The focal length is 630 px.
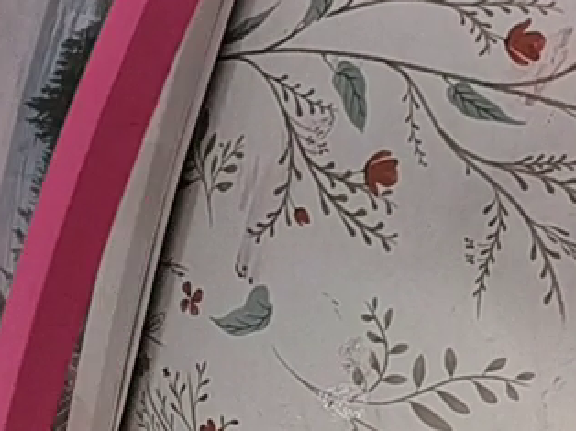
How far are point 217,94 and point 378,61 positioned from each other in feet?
0.220

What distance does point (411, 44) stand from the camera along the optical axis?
0.554 ft

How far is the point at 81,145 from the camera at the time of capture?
193 millimetres

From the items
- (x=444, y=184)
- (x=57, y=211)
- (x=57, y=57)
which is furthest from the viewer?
(x=57, y=57)

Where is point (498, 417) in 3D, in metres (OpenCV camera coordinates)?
(0.051, 0.050, 0.144)

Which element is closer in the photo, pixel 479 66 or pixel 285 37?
pixel 479 66

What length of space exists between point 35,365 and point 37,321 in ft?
0.054

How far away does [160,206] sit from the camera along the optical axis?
0.224m

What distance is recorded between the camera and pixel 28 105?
0.312 metres

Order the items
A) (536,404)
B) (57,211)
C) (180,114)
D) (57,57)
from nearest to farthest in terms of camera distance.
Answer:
(536,404), (57,211), (180,114), (57,57)

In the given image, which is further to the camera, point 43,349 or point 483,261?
point 43,349

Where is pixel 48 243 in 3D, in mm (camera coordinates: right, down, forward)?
(-79, 9, 195)

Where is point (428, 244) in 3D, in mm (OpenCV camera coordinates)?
(37, 8, 161)

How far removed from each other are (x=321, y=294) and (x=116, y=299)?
0.089m

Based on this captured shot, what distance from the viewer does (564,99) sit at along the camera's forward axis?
139 mm

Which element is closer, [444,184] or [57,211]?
[444,184]

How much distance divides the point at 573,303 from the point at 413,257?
45 mm

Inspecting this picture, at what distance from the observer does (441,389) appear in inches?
6.11

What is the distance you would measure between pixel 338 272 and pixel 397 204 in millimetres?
27

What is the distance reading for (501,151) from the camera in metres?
0.149

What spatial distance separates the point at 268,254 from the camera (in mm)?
198

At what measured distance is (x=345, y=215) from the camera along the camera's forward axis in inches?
7.06

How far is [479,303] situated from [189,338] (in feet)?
0.362
